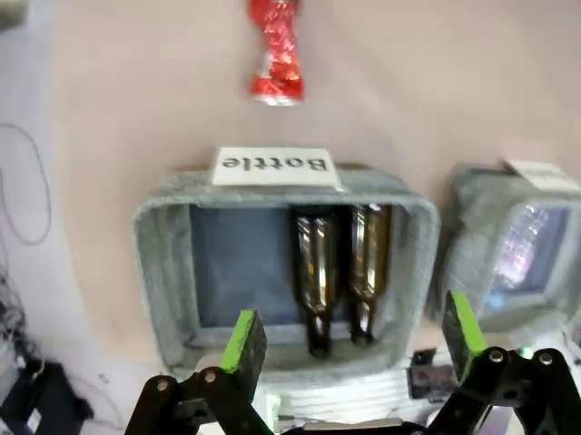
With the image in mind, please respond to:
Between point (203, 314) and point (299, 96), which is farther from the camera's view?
point (203, 314)

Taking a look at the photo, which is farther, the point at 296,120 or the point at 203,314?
the point at 203,314

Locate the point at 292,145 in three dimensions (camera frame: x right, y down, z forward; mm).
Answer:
(2, -80, 335)

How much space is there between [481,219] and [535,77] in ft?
0.767

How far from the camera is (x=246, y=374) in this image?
0.107 meters

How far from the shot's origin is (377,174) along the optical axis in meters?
0.331

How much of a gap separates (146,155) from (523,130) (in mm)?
468

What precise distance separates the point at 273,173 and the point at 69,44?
0.278 metres

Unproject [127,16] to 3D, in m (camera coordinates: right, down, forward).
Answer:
(-0.171, -0.217, 0.267)

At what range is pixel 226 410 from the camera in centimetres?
8.0

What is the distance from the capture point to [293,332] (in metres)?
0.408

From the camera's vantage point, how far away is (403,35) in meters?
0.304

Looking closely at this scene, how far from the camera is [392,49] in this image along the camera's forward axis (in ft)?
1.012

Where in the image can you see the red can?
(275,51)

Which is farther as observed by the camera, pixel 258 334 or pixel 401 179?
pixel 401 179

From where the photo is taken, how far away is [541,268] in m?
0.420

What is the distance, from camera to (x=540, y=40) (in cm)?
30.8

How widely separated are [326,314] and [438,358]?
470 mm
